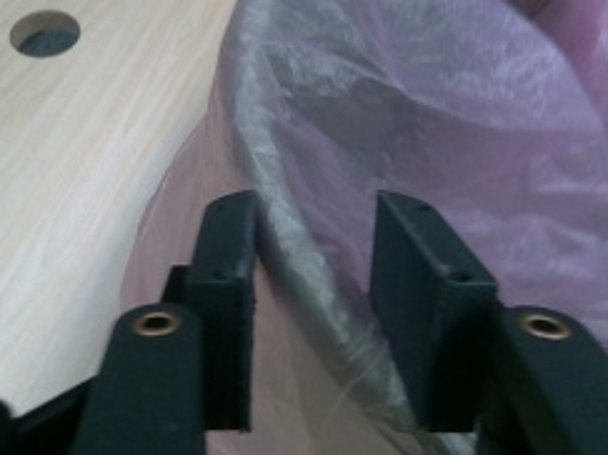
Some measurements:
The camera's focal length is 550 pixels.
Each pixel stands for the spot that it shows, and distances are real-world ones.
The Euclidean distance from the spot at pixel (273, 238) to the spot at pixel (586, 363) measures 5.3 cm.
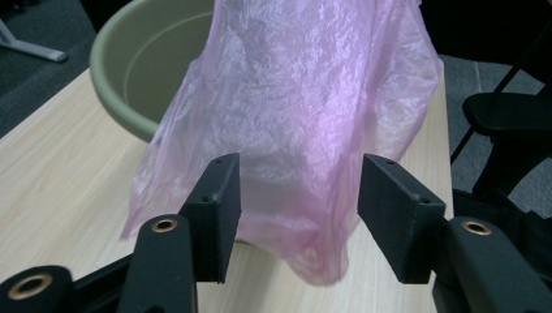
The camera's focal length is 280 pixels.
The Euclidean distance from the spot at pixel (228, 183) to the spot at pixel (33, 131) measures 46.4 cm.
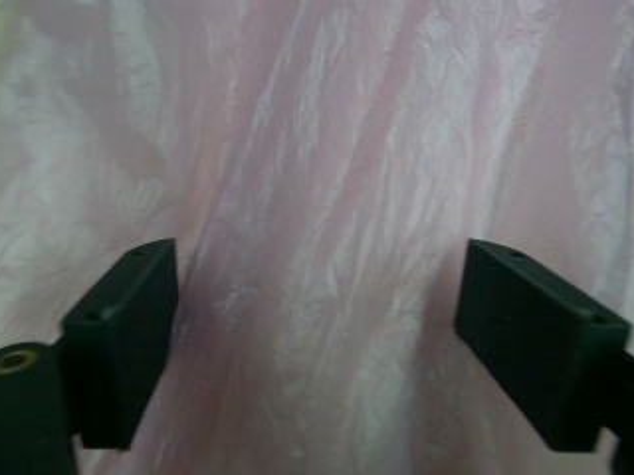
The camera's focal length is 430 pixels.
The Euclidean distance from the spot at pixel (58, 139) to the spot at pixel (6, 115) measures 1.6 cm.
